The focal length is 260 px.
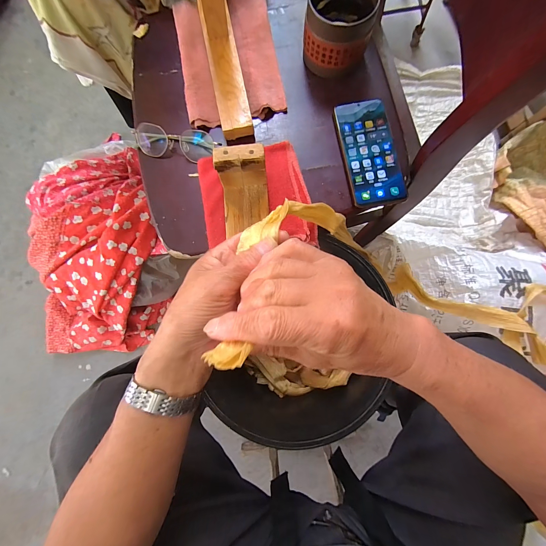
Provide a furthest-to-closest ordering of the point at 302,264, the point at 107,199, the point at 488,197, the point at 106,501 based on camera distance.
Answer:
the point at 488,197 → the point at 107,199 → the point at 106,501 → the point at 302,264

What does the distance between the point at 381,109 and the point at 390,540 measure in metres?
0.56

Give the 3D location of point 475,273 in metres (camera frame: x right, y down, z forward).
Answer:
(0.403, 0.002, 0.508)

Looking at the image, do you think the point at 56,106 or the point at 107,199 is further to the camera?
the point at 56,106

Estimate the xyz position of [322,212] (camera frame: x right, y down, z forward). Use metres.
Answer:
(0.064, -0.077, 0.327)

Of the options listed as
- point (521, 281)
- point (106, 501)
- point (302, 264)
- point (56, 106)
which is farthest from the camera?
point (56, 106)

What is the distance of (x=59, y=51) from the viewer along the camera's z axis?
1.644 ft

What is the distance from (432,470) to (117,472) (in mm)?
328

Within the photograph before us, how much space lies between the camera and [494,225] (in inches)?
26.94

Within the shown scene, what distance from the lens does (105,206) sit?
2.109ft

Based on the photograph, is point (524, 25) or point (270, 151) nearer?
point (524, 25)

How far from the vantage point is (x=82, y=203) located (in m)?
0.62

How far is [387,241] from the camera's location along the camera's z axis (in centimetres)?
52.9

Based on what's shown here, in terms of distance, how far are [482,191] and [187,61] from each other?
2.659ft

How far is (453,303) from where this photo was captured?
1.610 feet

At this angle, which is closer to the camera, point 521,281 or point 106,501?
point 106,501

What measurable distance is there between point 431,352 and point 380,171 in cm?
27.3

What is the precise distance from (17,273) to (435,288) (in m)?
1.21

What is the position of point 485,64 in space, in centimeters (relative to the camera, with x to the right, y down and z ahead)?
(20.3, -19.9, 24.3)

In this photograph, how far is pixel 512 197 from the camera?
70.1cm

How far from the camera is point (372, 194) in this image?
36.1 cm

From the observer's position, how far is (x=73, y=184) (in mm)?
646

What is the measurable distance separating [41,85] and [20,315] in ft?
2.79
